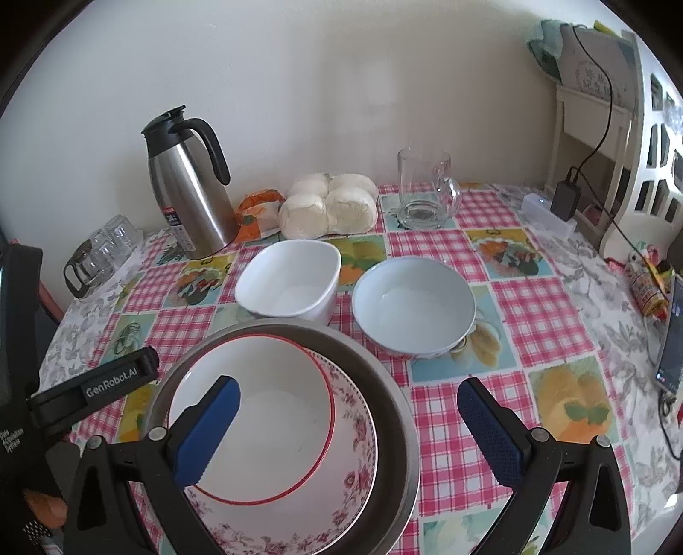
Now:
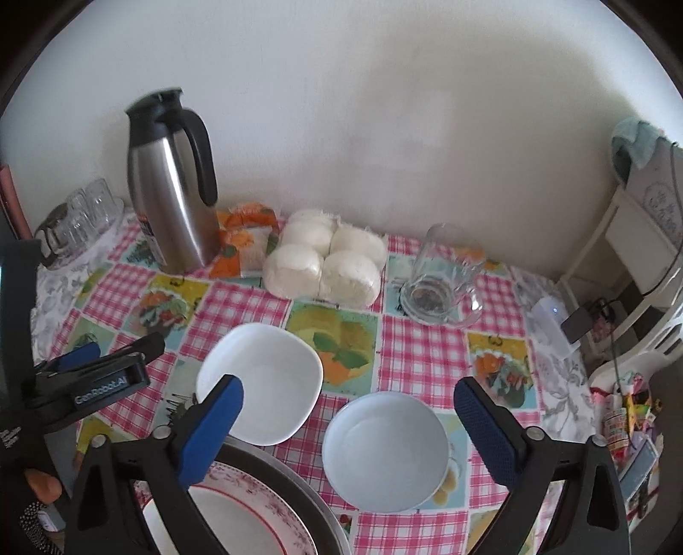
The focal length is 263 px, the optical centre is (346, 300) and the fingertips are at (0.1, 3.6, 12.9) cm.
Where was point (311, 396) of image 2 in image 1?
[334, 272]
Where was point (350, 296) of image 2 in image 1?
[353, 219]
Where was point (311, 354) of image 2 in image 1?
[330, 247]
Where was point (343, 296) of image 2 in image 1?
[348, 222]
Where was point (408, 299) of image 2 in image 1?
[405, 219]
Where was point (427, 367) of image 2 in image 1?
[436, 256]
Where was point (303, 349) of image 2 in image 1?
[323, 246]
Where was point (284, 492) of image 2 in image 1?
[325, 349]
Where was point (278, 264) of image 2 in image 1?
[290, 208]
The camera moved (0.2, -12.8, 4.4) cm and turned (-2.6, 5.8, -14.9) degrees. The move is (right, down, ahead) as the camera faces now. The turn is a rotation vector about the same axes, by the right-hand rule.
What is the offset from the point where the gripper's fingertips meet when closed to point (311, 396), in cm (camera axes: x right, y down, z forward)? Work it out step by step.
In image 1: (334, 272)
Lens distortion: small
Without the rotation = (334, 272) rotated by (2.6, -5.8, 14.9) degrees = (317, 254)
Parallax in y = 254 - 396 = -142 px
Pixels from centre = 254 - 300 = -46 px
Depth = (focal length * move down - pixels from centre * move ahead) / parallax = (263 * (-12.8) - (-46) * 4.4) / (-142) = (-3366.4 - (-202.4)) / (-142) = -3164 / (-142) = 22.3 cm
Right of the camera ≈ -3.1 cm
Down from the camera ≈ 8.6 cm
From the fingertips = (right, down, depth) - fingertips = (-3.1, 8.6, 22.3) - (0.1, 3.6, 12.9) = (-3.2, 5.0, 9.4) cm
If I closed now, would that point be between the fingertips? no
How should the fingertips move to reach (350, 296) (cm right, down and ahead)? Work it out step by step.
In image 1: (353, 219)
Lens distortion: small
Without the rotation = (353, 219) rotated by (2.6, -5.8, 14.9) degrees = (349, 207)
Parallax in y = 207 - 296 = -89 px
Pixels from centre = 207 - 300 = -93 px
Depth = (focal length * move down - pixels from centre * move ahead) / parallax = (263 * (-12.8) - (-93) * 4.4) / (-89) = (-3366.4 - (-409.2)) / (-89) = -2957.2 / (-89) = 33.2 cm
Right of the camera = (x - centre x) * depth / focal length = (350 - 346) * 33.2 / 263 = 0.5 cm
Down from the camera = (y - centre y) * depth / focal length = (296 - 300) * 33.2 / 263 = -0.5 cm
From the fingertips = (right, down, depth) - fingertips = (0.5, -0.5, 33.2) - (0.1, 3.6, 12.9) = (0.4, -4.1, 20.3) cm
If I closed now, would that point be between the fingertips? no
